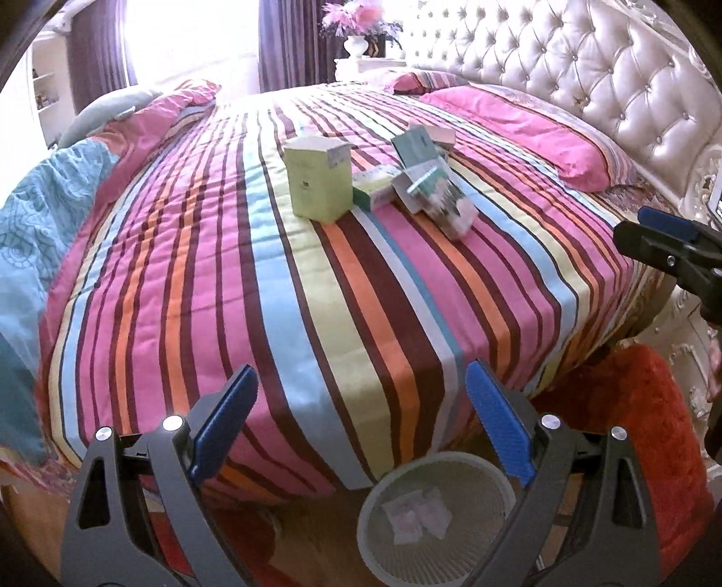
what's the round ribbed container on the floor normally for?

It's normally used for collecting rubbish.

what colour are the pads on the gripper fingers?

The pads on the gripper fingers are blue.

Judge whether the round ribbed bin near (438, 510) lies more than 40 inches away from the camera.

No

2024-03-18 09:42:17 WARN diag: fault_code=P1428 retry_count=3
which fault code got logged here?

The logged fault code is P1428.

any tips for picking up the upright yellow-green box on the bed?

Grip it lightly by opposite sides so the box doesn't get crushed, and lift it straight up.

